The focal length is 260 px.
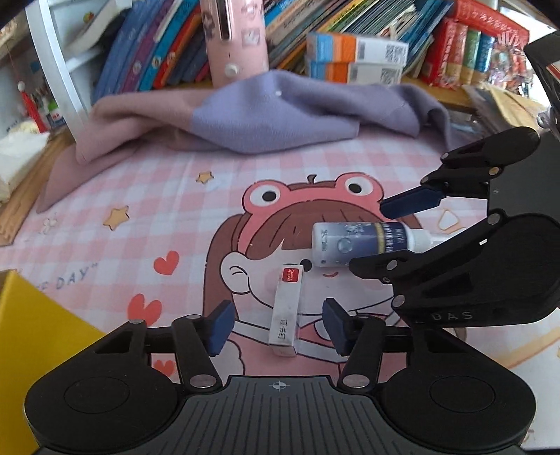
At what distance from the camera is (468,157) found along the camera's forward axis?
0.432ft

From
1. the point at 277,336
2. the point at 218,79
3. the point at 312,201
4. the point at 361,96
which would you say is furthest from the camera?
the point at 218,79

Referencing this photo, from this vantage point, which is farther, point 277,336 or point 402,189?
point 402,189

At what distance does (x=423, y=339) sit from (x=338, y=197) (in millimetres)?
186

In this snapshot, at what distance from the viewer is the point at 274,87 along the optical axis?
25.9 centimetres

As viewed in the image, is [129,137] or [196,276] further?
[129,137]

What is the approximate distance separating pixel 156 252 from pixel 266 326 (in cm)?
12.0

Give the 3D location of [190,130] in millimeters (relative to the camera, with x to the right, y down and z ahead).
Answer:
(-101, -124, 258)

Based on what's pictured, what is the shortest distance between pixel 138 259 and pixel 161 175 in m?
0.117

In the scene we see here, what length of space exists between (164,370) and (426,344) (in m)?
0.166

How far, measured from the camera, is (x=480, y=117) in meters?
0.297

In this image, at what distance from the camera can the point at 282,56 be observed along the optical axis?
332mm

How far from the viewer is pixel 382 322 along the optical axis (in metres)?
0.091

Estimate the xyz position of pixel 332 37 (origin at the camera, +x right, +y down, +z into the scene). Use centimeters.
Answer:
(6.9, -27.0, 26.3)

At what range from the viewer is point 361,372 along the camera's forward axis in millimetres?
62

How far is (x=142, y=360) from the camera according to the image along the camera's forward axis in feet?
0.213

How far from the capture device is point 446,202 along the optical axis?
0.237 metres

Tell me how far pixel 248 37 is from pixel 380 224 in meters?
0.281

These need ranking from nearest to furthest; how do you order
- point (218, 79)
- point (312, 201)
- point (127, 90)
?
point (312, 201)
point (218, 79)
point (127, 90)

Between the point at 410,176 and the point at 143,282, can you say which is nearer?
the point at 143,282

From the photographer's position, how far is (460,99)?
0.330m

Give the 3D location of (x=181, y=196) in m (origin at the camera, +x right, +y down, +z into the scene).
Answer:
(-0.105, -0.048, 0.256)

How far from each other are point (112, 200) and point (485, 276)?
1.121 feet
